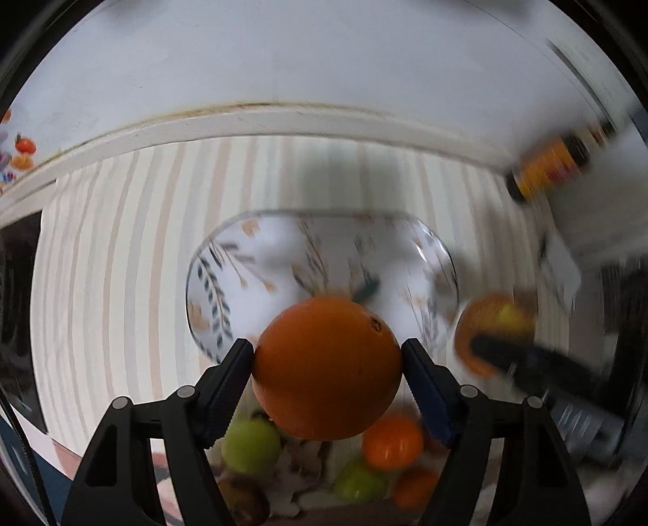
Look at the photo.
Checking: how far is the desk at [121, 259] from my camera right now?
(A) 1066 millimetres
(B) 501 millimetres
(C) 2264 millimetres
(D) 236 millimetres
(D)
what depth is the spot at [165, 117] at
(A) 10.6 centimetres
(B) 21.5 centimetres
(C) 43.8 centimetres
(B)
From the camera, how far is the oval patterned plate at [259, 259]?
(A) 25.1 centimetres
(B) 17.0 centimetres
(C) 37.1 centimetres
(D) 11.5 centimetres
(A)
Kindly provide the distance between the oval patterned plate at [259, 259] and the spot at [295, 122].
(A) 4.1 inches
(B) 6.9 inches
(B)
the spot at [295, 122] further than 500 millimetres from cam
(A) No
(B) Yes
(A)
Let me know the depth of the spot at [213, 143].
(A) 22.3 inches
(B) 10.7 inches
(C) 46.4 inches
(B)
